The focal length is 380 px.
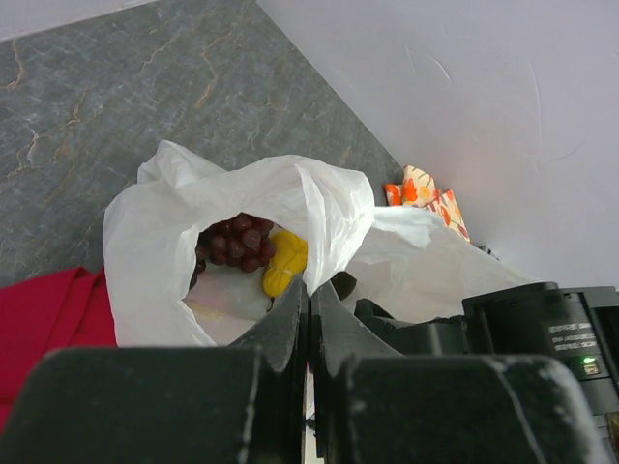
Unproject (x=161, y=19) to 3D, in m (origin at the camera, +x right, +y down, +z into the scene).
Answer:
(-0.228, -0.316, 0.555)

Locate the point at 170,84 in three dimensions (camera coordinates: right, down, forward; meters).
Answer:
(-0.200, -0.207, 0.522)

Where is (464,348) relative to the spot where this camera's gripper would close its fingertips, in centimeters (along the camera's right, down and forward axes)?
(7.5, 3.8, 3.4)

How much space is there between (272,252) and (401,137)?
452 millimetres

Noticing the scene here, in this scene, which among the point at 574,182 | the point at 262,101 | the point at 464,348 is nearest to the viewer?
the point at 464,348

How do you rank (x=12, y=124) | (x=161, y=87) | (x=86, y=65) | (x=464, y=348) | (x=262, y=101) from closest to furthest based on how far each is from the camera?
(x=464, y=348)
(x=12, y=124)
(x=86, y=65)
(x=161, y=87)
(x=262, y=101)

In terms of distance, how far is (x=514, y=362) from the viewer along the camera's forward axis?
3.3 cm

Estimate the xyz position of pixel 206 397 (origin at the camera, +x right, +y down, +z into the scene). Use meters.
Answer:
(-0.009, 0.014, 0.031)

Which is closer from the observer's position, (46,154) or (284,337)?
(284,337)

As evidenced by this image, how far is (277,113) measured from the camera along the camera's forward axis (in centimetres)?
62.2

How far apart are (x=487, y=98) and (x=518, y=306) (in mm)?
553

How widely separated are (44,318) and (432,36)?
675 millimetres

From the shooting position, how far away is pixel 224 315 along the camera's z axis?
17.30 inches

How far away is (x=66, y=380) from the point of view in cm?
3.2

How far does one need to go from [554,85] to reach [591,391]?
57.4cm

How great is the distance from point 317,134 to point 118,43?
322 millimetres

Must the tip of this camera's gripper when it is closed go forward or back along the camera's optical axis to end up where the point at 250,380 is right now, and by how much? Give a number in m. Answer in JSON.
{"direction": "back", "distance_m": 0.115}

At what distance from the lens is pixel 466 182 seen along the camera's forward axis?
771 millimetres

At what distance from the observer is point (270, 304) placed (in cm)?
48.5

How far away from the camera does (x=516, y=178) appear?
2.356 feet

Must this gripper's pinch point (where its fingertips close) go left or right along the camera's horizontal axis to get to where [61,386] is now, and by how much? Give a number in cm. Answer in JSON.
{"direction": "left", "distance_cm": 2.0}

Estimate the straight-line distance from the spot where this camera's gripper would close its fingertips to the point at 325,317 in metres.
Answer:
0.052

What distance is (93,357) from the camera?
0.033 m

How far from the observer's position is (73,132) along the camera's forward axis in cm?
42.2

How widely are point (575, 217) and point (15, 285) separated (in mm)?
853

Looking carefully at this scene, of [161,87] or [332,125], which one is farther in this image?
[332,125]
